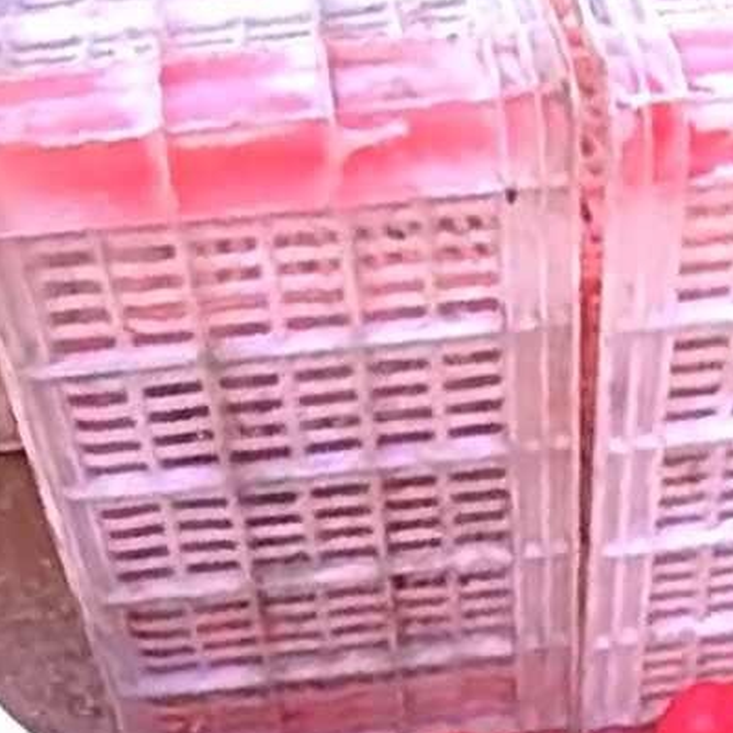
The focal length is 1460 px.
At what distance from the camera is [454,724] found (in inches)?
38.02

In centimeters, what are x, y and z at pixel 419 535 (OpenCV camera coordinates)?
(3.1, 9.8, 84.2)

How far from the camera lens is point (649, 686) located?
0.93 metres

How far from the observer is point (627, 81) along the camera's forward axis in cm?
68.2

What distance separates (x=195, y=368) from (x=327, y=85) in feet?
0.54

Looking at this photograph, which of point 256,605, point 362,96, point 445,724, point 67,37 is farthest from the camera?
point 445,724

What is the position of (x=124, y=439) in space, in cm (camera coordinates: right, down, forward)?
(-12.8, 4.0, 79.1)

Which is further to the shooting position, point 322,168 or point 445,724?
point 445,724

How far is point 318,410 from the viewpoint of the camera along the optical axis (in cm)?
78.5

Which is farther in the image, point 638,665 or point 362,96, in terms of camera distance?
point 638,665

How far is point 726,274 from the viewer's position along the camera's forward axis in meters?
0.73

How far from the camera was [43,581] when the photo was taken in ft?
3.88

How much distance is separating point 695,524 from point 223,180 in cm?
34.8

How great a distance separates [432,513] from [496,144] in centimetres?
23.8

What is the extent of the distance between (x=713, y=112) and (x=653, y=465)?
0.22 meters

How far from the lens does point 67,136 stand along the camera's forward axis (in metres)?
0.69

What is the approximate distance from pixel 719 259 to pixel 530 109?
129 millimetres

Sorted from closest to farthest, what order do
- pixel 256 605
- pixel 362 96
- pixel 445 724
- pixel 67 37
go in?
pixel 362 96
pixel 67 37
pixel 256 605
pixel 445 724

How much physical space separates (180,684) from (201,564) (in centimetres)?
10.6

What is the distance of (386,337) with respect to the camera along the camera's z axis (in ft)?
2.49

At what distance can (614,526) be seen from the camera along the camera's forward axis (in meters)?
0.84

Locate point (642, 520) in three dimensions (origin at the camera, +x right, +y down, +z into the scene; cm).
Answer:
(16.1, 9.0, 84.1)
